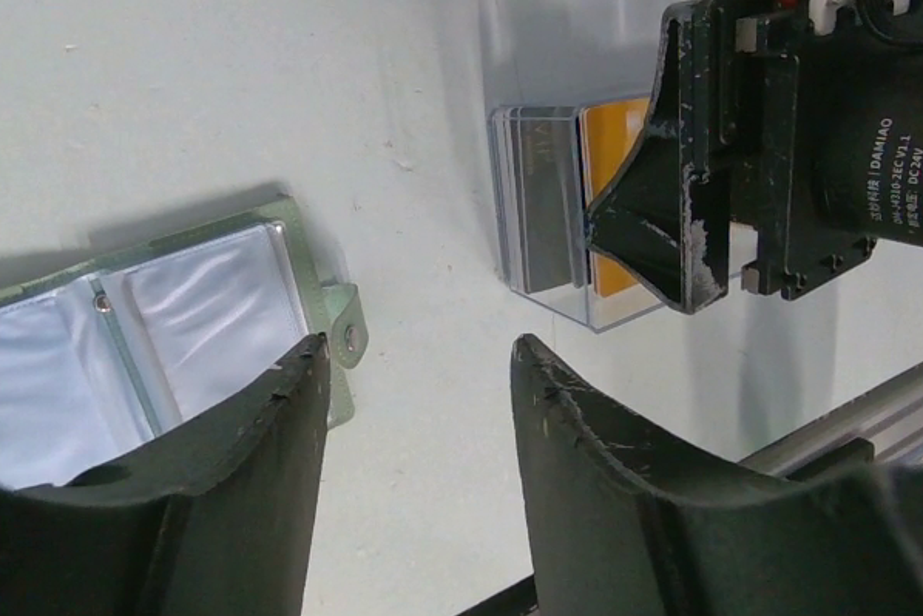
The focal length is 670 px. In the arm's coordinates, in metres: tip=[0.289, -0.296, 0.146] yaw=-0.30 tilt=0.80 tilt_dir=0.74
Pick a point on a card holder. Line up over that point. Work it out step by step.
Card holder: pixel (14, 385)
Spot straight below the gripper: (272, 259)
Gap right in the picture ≈ -0.093 m
Gap up in the picture ≈ -0.037 m
Picture right, in the arm's axes = (cos(yaw), sin(yaw)) = (cos(-0.30), sin(-0.30)) = (0.955, -0.296)
Picture up, in the arm's axes = (-sin(yaw), cos(yaw)) = (0.296, 0.955)
Move = gap right × picture right + gap up × picture up = -0.093 × (0.955, -0.296) + (-0.037) × (0.296, 0.955) = (-0.100, -0.008) m
New position = tip + move = (0.289, -0.296) + (-0.100, -0.008) = (0.189, -0.304) m
Distance to move = √((-0.100)² + (-0.008)²) = 0.100 m
Already lined up (within 0.02 m)? 0.100 ≥ 0.02, so no
